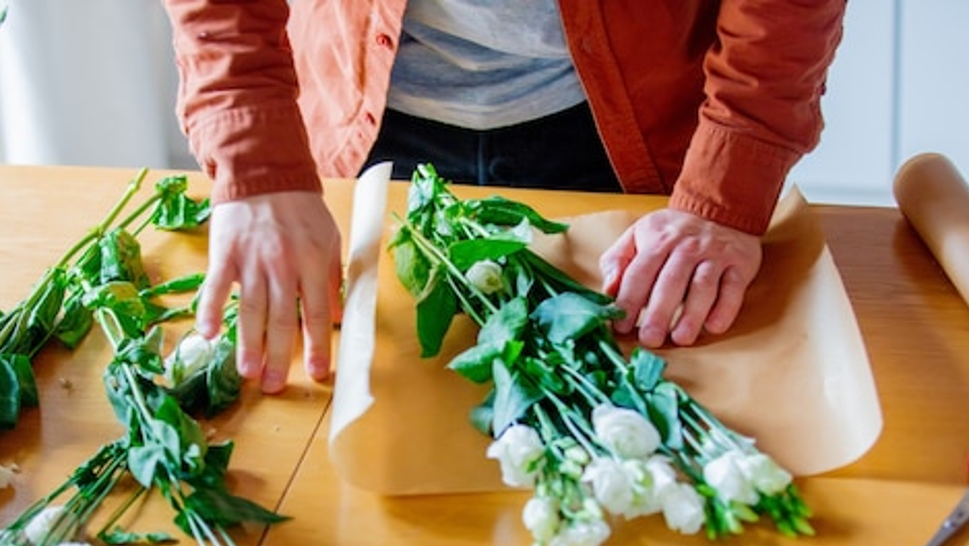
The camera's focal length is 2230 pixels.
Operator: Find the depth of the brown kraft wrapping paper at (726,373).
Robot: ~196 cm
